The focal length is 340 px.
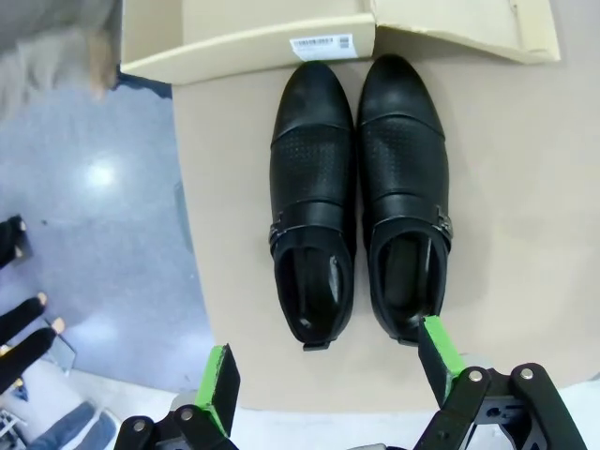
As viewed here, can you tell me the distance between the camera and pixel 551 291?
344 millimetres

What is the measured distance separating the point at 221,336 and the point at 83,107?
57.67 inches

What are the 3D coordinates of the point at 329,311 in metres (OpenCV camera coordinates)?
(0.023, 0.066, 0.323)

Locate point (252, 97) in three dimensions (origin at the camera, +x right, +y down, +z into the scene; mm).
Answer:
(-57, -156, 337)

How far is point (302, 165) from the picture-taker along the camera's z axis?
0.978 feet

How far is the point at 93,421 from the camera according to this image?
1.809 meters

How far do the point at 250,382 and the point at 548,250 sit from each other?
43.1 centimetres

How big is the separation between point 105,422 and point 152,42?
2.392 meters

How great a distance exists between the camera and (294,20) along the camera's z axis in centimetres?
30.4

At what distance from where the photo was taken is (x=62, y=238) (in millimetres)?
1503

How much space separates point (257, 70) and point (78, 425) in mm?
2418

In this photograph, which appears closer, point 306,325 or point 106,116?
point 306,325

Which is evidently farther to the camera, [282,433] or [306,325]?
[282,433]

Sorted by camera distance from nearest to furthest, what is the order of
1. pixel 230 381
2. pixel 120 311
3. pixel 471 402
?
pixel 471 402 < pixel 230 381 < pixel 120 311

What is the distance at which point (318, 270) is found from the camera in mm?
333

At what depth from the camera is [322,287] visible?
1.088 ft

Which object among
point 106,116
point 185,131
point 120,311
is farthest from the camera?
point 120,311

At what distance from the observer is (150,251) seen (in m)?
1.416

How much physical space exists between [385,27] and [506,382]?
33.8 cm

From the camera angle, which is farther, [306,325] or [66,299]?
[66,299]

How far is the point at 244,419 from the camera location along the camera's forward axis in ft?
4.962

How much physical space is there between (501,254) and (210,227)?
13.42 inches

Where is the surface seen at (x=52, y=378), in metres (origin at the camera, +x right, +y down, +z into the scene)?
(-1.884, 1.004, 1.880)
